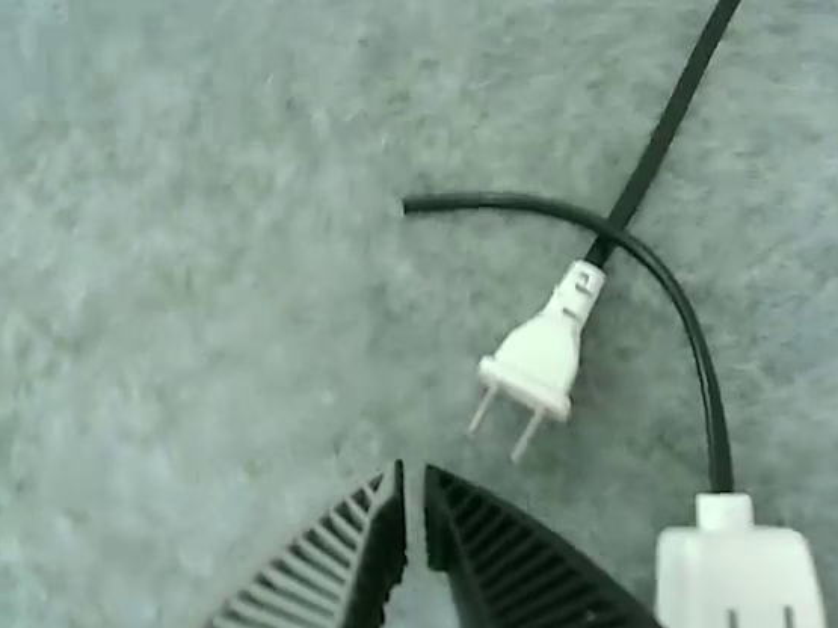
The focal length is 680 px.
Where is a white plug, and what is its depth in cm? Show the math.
Position in the image: (533, 366)
Endpoints: (500, 348), (578, 369)
Size in pixels = √((578 - 500)² + (369 - 348)²) = 81 px
Physical size ≈ 1.8 cm
Distance = focal length · physical size / size in pixels = 680 · 1.8 / 81 = 15.1 cm
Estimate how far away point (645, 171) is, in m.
0.17
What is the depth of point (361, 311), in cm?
17.0
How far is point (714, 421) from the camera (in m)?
0.15
